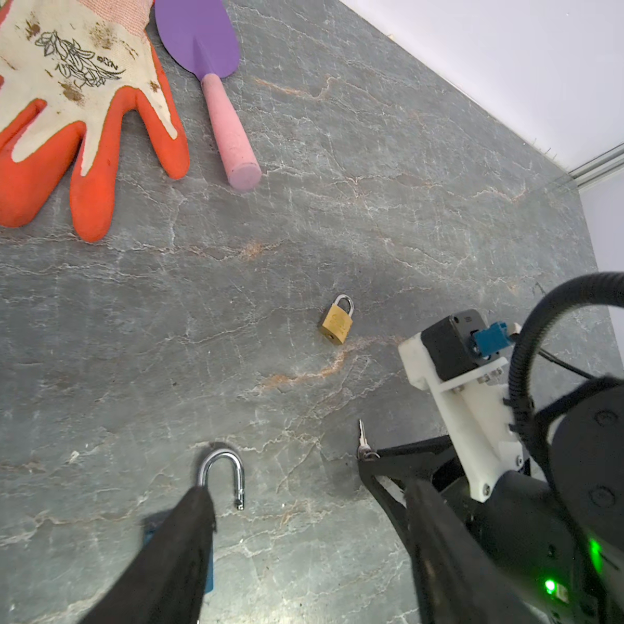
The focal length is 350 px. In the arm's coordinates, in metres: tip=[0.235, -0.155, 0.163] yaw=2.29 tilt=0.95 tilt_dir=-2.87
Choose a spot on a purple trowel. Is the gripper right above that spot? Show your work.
Purple trowel: at (197, 38)
Going straight down, the gripper lands at: (170, 475)
Gap right in the image ≈ -0.022 m (as if seen from straight overhead; perspective puts the point's pixel right of the landing spot)
Gap up in the image ≈ 0.326 m
Image right, in the arm's axes = (cos(yaw), sin(yaw)) = (cos(2.29), sin(2.29)) = (-0.659, 0.752)
Image up, in the arm's axes = (-sin(yaw), cos(yaw)) = (-0.752, -0.659)
Move = gap right × image right + gap up × image up = -0.022 × (-0.659, 0.752) + 0.326 × (-0.752, -0.659) = (-0.231, -0.231) m
New position = tip + move = (0.235, -0.155) + (-0.231, -0.231) = (0.004, -0.386) m
Length of the move = √((-0.231)² + (-0.231)²) = 0.327 m
Lined up (within 0.02 m)? 0.327 ≥ 0.02, so no
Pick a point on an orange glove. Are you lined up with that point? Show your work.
Orange glove: at (51, 98)
Going straight down, the gripper lands at: (170, 475)
Gap right in the image ≈ -0.102 m
Gap up in the image ≈ 0.204 m
Image right, in the arm's axes = (cos(yaw), sin(yaw)) = (cos(2.29), sin(2.29)) = (-0.659, 0.752)
Image up, in the arm's axes = (-sin(yaw), cos(yaw)) = (-0.752, -0.659)
Move = gap right × image right + gap up × image up = -0.102 × (-0.659, 0.752) + 0.204 × (-0.752, -0.659) = (-0.086, -0.211) m
New position = tip + move = (0.235, -0.155) + (-0.086, -0.211) = (0.149, -0.366) m
Length of the move = √((-0.086)² + (-0.211)²) = 0.228 m
Lined up (within 0.02 m)? 0.228 ≥ 0.02, so no
